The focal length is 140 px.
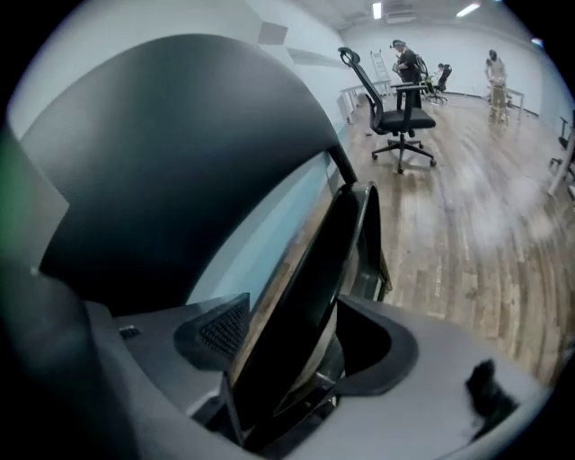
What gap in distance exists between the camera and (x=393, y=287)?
61.6 centimetres

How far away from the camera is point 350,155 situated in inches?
64.42

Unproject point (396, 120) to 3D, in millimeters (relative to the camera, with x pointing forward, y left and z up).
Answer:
(794, -920, 931)

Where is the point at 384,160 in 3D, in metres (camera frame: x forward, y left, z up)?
(1.259, -1.084, 0.781)

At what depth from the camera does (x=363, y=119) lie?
2.409m

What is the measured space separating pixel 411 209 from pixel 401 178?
0.408 m

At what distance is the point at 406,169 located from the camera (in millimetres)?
1037

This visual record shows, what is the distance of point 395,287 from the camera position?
609 mm

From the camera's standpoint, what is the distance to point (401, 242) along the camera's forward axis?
2.402 ft

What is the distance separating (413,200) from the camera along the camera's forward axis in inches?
32.80

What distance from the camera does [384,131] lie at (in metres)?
0.967

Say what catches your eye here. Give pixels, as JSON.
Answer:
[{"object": "office chair", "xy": [394, 113]}, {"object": "folded seat panel", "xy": [305, 287]}]
